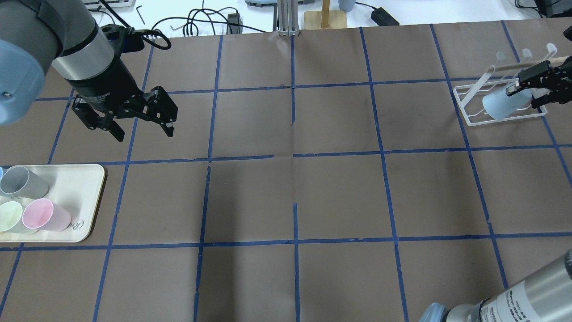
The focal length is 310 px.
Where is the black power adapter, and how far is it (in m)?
(382, 18), 1.157 m
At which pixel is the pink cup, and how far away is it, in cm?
(40, 213), 80.8 cm
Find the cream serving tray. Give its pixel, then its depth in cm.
(79, 187), 87.4 cm
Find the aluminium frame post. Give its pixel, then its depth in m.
(287, 10), 0.972 m
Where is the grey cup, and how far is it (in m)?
(18, 181), 0.843 m
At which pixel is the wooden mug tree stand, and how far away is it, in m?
(325, 18), 1.142 m
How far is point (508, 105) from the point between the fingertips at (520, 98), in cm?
2.7
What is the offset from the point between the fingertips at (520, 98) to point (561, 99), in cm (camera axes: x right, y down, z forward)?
7.4, 0.9, -2.8
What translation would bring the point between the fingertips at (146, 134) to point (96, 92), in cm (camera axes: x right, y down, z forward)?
-0.3, -4.4, -14.5
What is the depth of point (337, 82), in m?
0.983
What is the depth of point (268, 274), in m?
0.757
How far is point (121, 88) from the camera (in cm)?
44.1
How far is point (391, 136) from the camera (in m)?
0.896
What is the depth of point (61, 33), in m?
0.328
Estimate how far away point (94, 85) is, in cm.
41.6
